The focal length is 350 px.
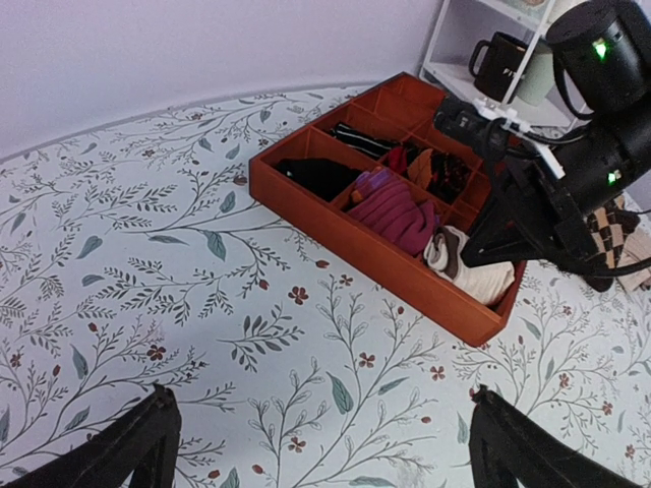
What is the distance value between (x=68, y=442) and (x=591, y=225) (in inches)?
24.09

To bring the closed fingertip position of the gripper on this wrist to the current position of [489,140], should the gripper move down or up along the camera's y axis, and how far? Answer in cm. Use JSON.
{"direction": "up", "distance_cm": 11.3}

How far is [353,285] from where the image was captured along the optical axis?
0.308 meters

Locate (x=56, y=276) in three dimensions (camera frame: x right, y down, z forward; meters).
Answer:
(-0.252, 0.035, 0.262)

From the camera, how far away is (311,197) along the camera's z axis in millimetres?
300

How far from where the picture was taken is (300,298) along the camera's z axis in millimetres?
292

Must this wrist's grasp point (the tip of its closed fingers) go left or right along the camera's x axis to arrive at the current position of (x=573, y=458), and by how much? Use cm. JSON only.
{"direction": "right", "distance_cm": 5.4}

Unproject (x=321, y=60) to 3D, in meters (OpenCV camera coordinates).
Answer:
(-0.001, -0.297, 0.526)

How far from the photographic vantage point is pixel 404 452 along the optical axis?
221 millimetres

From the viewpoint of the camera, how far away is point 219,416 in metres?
0.221

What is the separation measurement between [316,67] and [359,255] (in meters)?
0.380

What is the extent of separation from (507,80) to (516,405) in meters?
0.522

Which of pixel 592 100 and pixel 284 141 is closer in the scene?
pixel 592 100

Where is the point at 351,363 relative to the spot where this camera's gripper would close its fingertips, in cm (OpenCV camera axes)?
(2.3, 4.7, 16.8)

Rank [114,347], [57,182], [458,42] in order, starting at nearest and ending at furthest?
1. [114,347]
2. [57,182]
3. [458,42]

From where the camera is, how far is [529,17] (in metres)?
0.386

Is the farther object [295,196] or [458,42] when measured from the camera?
[458,42]

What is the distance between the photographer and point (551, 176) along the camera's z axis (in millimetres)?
191

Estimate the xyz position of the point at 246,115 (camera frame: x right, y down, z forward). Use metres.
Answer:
(-0.103, -0.169, 0.447)

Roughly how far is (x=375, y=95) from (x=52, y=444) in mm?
539

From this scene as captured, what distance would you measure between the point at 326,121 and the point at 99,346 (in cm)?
32.6

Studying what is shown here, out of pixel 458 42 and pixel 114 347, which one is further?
pixel 458 42

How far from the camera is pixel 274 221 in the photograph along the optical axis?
0.340m

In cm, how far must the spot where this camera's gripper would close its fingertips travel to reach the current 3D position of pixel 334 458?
16.0

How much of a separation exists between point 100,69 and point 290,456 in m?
0.498

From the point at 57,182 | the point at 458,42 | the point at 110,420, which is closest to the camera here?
the point at 110,420

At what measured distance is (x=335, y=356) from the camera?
264mm
